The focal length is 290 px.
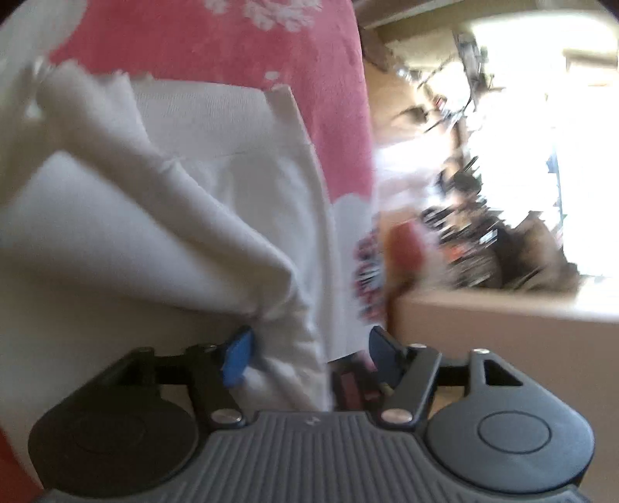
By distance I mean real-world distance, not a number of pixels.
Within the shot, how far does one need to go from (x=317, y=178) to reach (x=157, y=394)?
18.0 cm

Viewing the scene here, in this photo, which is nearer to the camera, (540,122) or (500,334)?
(500,334)

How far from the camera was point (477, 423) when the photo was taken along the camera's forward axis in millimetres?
54

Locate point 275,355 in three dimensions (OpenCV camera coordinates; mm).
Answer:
(-17, 42, 133)

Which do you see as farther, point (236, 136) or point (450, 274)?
point (450, 274)

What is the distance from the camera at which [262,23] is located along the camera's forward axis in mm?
187

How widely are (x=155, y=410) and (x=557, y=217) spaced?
121.24 inches

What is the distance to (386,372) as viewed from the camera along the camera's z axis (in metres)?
0.115

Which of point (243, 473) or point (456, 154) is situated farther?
point (456, 154)

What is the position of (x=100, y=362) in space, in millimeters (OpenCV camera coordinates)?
(-108, 49, 113)

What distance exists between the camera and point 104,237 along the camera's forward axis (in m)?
0.090

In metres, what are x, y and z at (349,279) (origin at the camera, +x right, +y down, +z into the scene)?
(0.038, 0.012, 0.287)

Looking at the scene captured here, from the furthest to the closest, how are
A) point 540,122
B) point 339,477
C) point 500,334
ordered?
point 540,122 → point 500,334 → point 339,477

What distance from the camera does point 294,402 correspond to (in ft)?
0.422

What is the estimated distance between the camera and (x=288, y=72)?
214mm

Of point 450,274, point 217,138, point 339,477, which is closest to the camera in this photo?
point 339,477

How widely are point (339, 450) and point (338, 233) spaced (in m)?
0.233

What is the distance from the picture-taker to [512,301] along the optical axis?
105.4 cm

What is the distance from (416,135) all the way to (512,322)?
4.657ft

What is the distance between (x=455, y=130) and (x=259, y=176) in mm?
3121

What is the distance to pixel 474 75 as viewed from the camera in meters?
1.215

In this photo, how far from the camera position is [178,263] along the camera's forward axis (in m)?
0.113

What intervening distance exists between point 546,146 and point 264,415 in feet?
10.448
